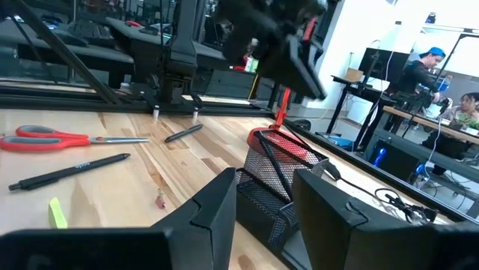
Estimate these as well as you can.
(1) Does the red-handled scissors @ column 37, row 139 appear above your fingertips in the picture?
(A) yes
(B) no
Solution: A
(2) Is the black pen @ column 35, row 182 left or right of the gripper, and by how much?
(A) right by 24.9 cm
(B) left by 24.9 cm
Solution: B
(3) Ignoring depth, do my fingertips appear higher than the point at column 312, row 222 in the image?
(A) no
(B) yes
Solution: B
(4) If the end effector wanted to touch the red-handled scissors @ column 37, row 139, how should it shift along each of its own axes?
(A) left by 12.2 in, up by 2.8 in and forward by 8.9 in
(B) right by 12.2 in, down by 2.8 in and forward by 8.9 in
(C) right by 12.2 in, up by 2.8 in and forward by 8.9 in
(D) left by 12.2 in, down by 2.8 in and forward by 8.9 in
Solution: D
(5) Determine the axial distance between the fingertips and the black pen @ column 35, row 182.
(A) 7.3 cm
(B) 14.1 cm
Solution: B
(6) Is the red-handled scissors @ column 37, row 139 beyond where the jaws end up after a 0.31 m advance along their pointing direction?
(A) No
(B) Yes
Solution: A
